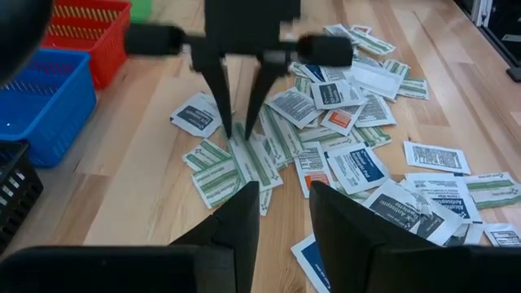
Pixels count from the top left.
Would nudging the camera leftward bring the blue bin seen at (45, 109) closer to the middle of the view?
Yes
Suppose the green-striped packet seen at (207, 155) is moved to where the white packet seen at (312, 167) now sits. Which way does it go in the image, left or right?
Right
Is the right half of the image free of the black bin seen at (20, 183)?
Yes
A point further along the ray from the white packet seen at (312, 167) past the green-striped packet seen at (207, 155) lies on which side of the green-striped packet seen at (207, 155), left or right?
Left
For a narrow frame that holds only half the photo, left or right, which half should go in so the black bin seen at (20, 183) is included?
Left
